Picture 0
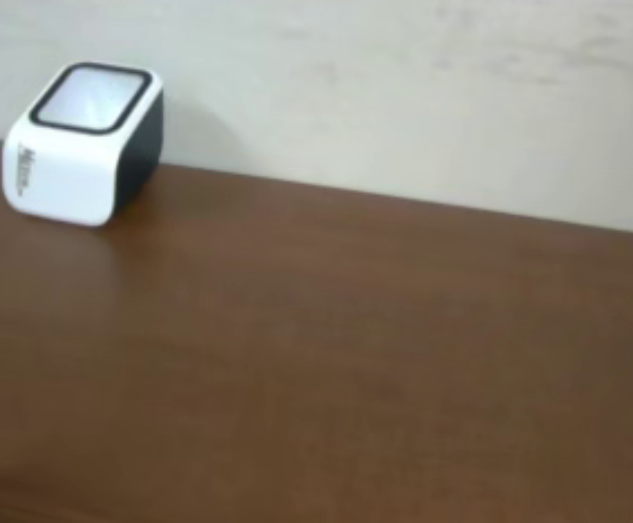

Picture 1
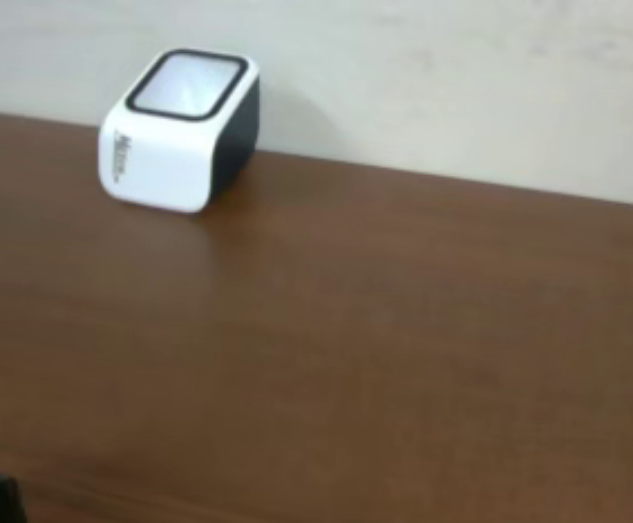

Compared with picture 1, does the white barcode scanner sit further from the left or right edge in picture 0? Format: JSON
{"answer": "right"}
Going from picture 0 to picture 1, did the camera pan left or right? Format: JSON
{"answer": "left"}
